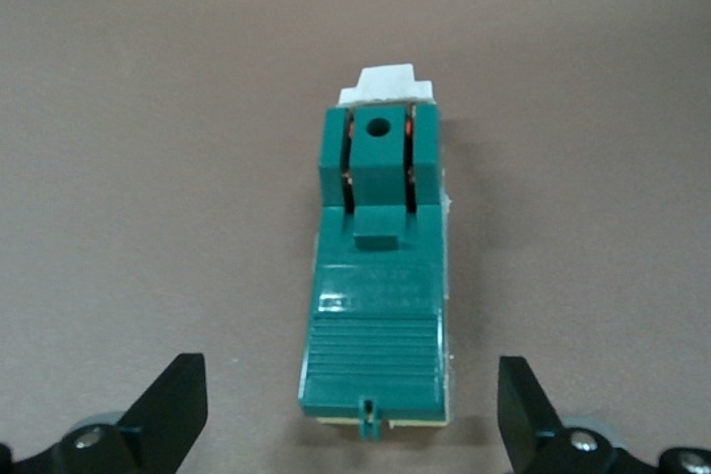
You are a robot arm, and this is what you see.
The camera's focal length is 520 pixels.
[request] What's the hand-relative offset to the white lever seen at [387, 82]? (Unit: cm) No need to be exact.
[reply] right: 1 centimeter; up: 10 centimeters; forward: 5 centimeters
[request] What's the hand-relative offset to the load switch seen at [380, 268]? (Unit: cm) No need to be exact.
[reply] right: 1 centimeter; up: 4 centimeters; forward: 1 centimeter
